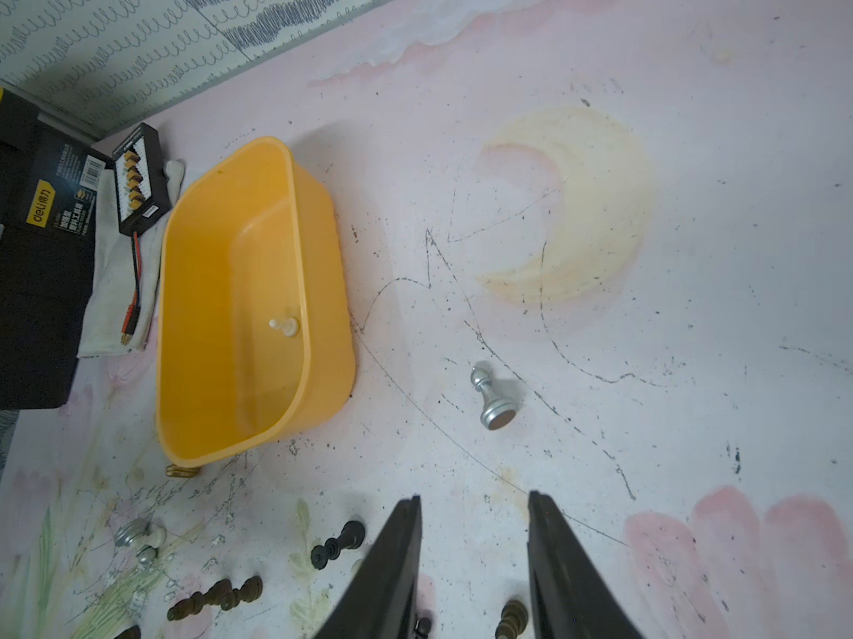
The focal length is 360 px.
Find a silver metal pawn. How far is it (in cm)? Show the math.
Location: (500, 407)
Endpoints: (471, 381), (507, 423)
Apparent size = sqrt((507 - 471)^2 + (423 - 381)^2) = 55 px
True size ≈ 3.7 cm
Depth = focal length * true size / apparent size = 360 * 3.7 / 55 = 24.2 cm
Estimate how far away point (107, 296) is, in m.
0.447
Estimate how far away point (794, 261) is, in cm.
20.4
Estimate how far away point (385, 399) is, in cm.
28.8
